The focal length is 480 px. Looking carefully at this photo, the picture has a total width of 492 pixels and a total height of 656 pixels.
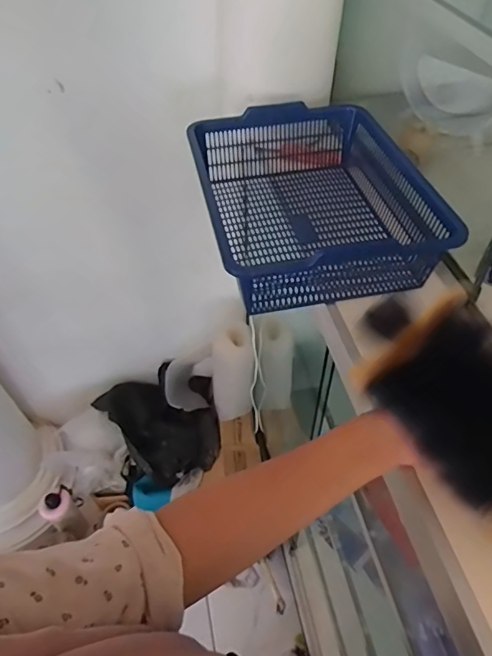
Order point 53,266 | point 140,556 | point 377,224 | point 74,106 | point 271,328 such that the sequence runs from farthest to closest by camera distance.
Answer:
point 53,266
point 271,328
point 74,106
point 377,224
point 140,556

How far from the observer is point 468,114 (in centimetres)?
74.5

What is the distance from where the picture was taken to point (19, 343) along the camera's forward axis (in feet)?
4.749

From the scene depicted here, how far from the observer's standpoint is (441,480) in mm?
419

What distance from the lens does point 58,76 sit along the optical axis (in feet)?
2.778

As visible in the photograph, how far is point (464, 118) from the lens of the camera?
75.8 cm

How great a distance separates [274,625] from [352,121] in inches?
46.58

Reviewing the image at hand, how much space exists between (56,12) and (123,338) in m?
0.984

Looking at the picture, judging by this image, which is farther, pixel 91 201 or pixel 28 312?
pixel 28 312

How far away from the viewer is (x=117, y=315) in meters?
1.520

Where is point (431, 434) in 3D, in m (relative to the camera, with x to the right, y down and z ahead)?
(0.163, 0.093, 0.420)

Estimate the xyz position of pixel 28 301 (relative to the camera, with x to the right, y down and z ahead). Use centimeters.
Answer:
(-61.8, -7.5, 135.8)

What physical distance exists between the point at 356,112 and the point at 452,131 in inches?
6.94

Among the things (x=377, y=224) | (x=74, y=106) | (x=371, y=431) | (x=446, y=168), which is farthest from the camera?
(x=74, y=106)

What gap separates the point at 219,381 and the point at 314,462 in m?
0.917

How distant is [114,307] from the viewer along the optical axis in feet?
4.907

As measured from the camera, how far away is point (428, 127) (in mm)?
764

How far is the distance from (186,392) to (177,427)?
0.124 meters

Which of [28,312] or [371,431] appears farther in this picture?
[28,312]

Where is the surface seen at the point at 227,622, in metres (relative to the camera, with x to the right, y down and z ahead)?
(-0.048, 0.773, 1.256)

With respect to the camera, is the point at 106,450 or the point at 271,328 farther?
the point at 106,450

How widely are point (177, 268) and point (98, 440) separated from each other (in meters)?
0.562

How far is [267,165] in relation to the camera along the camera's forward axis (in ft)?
2.448
